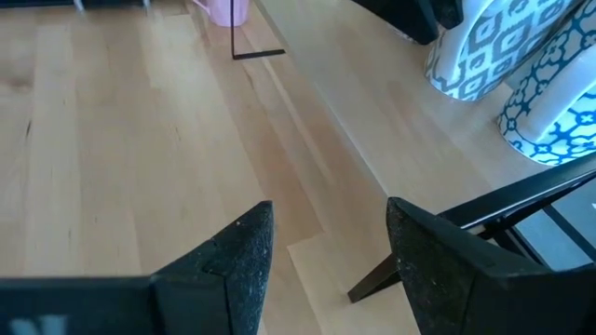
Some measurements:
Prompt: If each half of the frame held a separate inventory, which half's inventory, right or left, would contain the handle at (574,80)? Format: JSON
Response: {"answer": "right"}

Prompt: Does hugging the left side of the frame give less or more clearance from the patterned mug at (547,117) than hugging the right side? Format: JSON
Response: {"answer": "more"}

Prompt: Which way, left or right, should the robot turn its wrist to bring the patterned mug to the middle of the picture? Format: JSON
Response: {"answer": "right"}

